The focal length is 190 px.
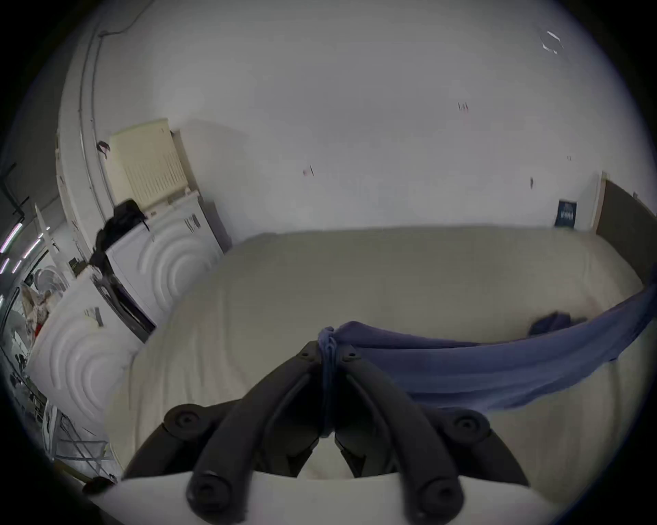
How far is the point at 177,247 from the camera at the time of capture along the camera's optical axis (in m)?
0.719

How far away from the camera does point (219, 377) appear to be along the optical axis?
13.06 inches

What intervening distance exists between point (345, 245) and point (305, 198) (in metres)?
0.302

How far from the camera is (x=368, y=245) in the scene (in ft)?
2.135

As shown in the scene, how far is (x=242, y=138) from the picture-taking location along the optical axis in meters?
0.706

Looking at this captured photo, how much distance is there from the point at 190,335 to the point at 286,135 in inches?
31.48

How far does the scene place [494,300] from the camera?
0.330 metres

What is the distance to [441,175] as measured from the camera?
1.973 feet

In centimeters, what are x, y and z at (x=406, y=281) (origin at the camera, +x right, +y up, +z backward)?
(19.5, -4.6, -46.2)

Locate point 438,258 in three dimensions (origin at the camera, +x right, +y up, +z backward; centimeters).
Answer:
(31.7, 1.3, -50.8)

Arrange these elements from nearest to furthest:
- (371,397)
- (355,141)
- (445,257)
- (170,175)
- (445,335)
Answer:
(371,397), (445,335), (445,257), (355,141), (170,175)

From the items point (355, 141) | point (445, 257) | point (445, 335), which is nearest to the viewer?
point (445, 335)

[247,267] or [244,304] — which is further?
[247,267]

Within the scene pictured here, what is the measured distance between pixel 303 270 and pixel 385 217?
0.415 m

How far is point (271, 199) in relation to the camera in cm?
86.4

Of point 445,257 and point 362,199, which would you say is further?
point 362,199

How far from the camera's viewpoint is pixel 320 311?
1.460 feet

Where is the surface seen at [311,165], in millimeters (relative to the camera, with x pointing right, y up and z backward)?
(-69, 399, -722)

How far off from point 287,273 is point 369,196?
1.439 ft

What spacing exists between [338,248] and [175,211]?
773 mm

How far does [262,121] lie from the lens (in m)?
0.644

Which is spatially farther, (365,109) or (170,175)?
(170,175)

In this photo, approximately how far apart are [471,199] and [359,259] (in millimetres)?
532
